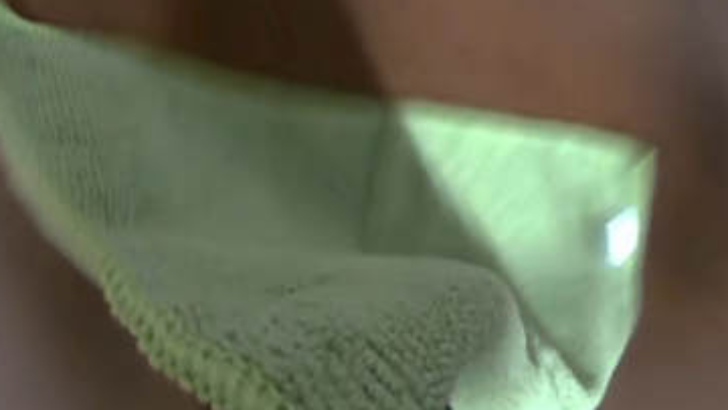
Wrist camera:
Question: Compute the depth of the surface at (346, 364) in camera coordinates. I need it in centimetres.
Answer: It's roughly 8.3 cm from the lens.

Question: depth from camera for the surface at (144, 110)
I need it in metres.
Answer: Looks like 0.206 m.

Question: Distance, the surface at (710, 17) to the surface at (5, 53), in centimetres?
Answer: I'd say 37.6 cm.

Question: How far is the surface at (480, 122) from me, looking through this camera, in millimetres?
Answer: Around 286 mm.

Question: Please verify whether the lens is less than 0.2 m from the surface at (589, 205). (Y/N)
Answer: N

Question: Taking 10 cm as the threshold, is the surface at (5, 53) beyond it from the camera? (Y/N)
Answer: Y

